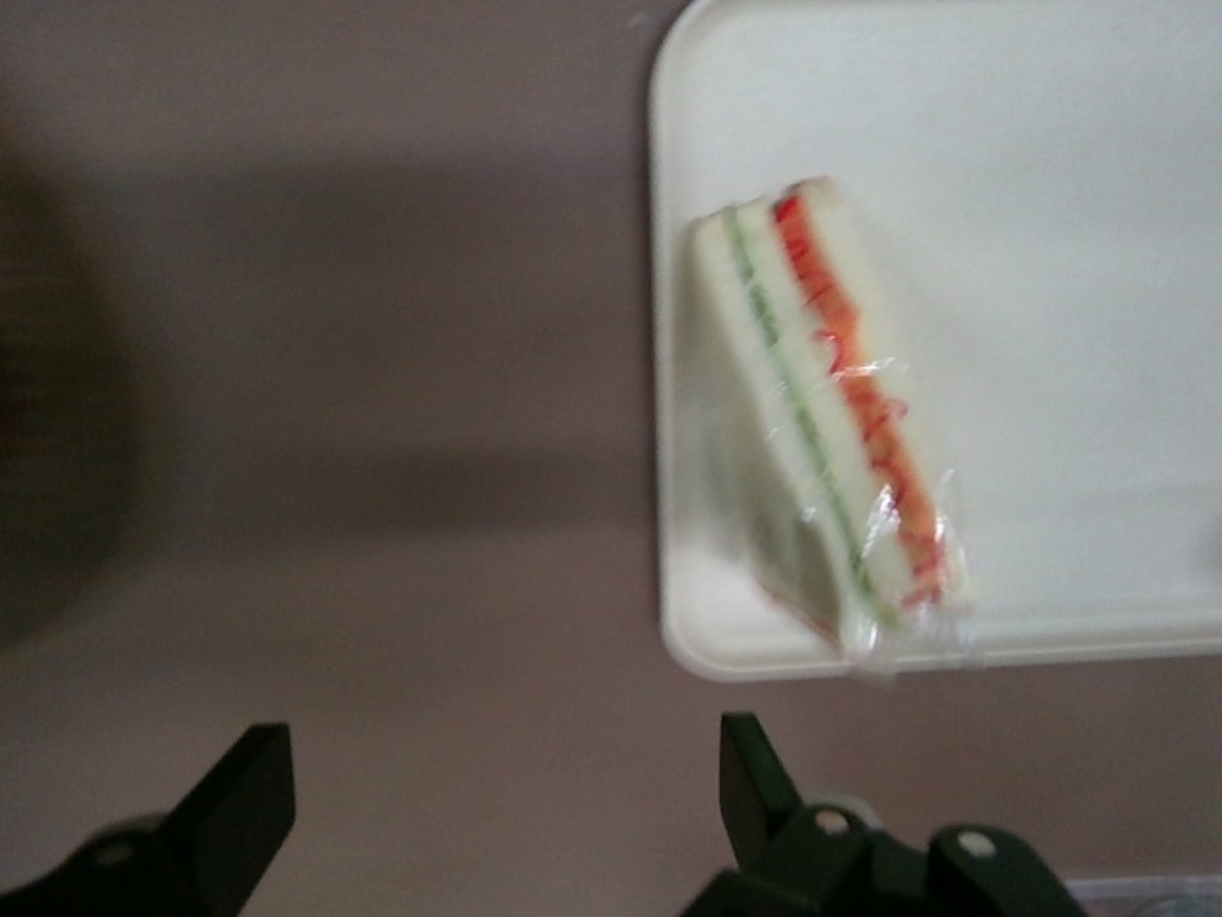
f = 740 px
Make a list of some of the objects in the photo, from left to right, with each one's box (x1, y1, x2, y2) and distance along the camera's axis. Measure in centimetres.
1. dark brown round object: [0, 141, 136, 646], 28.3 cm
2. white plastic tray: [651, 0, 1222, 678], 25.7 cm
3. clear plastic object: [691, 178, 970, 669], 20.9 cm

